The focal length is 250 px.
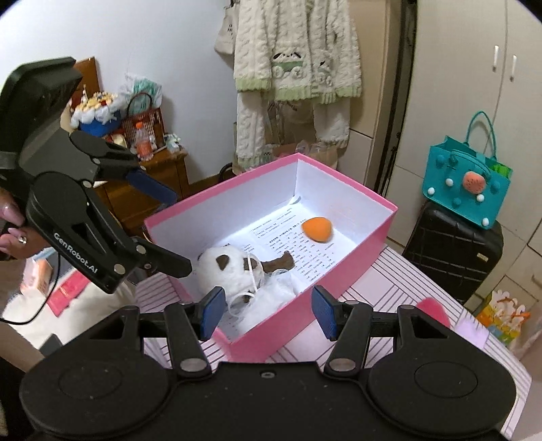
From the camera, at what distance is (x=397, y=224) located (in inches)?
42.89

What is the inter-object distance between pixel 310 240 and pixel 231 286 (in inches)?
7.05

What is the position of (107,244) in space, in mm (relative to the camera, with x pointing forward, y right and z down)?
(133, -98, 5)

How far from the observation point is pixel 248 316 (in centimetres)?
27.9

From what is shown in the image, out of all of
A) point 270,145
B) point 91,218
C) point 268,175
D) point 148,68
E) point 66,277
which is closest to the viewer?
point 91,218

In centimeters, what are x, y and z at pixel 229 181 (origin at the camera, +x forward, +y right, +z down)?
(36.3, -5.5, -7.8)

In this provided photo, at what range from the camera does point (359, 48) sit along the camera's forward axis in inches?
33.20

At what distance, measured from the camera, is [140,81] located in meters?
0.942

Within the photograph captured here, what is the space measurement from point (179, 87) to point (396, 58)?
44.06 inches

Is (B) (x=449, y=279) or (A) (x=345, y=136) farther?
(A) (x=345, y=136)

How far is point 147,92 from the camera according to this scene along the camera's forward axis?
98.0 centimetres

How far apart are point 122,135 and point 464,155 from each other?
1368mm

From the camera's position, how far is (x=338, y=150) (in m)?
1.252

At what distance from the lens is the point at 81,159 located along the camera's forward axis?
0.152 metres

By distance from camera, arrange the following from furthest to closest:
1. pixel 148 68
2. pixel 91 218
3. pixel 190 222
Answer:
pixel 148 68 > pixel 190 222 > pixel 91 218

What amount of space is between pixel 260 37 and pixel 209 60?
66.3cm

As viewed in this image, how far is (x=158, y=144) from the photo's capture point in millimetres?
1038

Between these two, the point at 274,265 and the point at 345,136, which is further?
the point at 345,136

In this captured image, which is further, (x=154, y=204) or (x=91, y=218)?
(x=154, y=204)

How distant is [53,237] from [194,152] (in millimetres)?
1489

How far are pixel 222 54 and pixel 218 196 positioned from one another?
4.175ft

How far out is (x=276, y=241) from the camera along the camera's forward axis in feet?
1.389

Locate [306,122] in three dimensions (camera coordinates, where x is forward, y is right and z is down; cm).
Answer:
(130.0, 21.9, -62.9)
